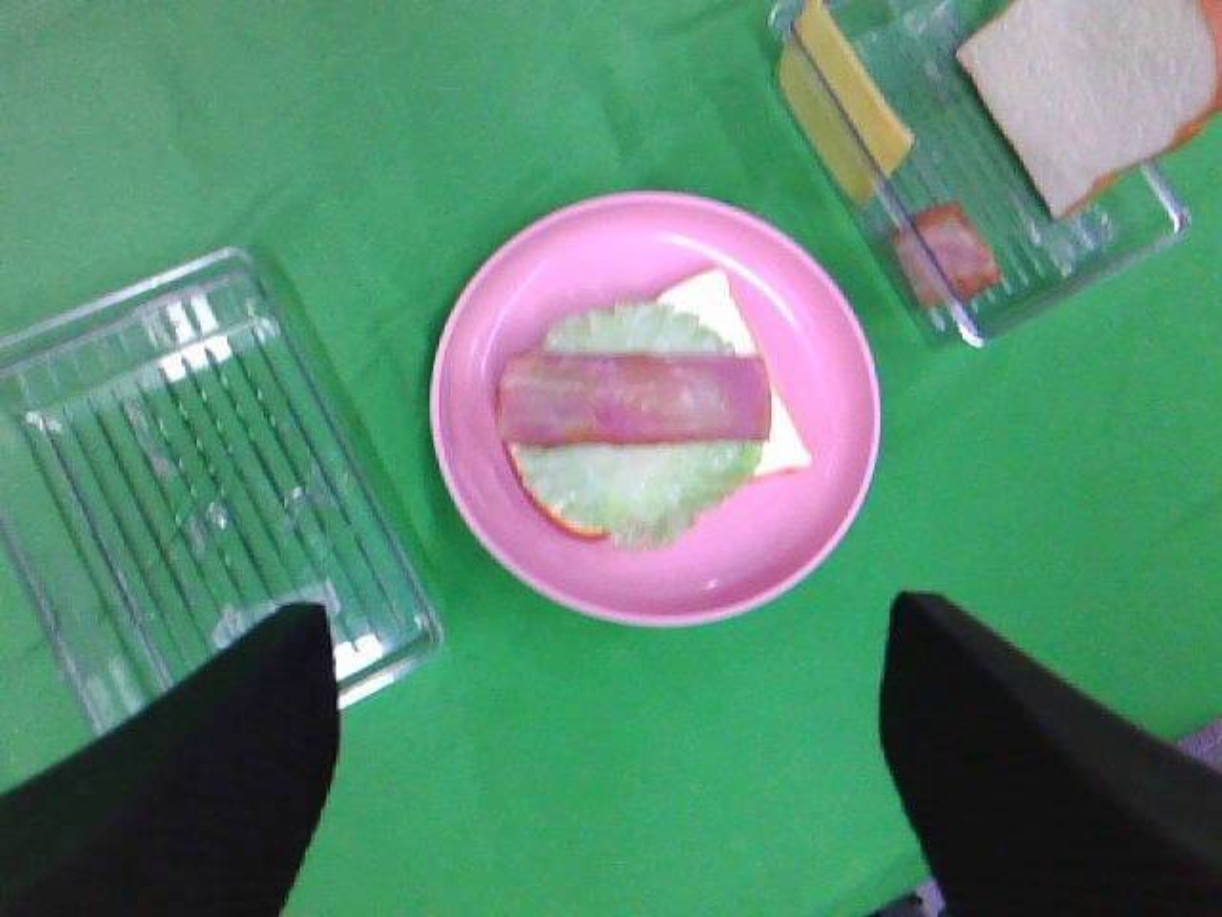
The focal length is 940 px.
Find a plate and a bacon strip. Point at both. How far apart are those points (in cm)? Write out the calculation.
Plate: pixel (608, 249), depth: about 46.1 cm
Bacon strip: pixel (562, 400), depth: about 42.4 cm
Gap in the image plane: about 7.7 cm
Depth gap = 46.1 - 42.4 = 3.7 cm
Distance = sqrt(gap in the image plane^2 + depth gap^2) = sqrt(7.7^2 + 3.7^2) = 8.5 cm
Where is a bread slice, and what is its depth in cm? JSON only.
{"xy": [1093, 85], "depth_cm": 45.0}
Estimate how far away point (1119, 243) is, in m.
0.51
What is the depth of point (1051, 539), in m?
0.48
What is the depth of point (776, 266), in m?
0.46
